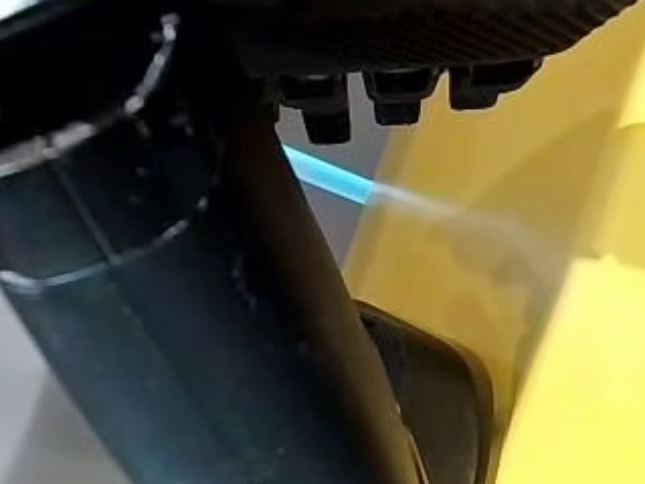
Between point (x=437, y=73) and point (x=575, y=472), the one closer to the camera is point (x=437, y=73).
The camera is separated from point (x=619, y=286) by 13 centimetres.
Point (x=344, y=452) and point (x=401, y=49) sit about 4 centimetres from each other.
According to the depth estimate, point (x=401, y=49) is 6 centimetres from the camera.
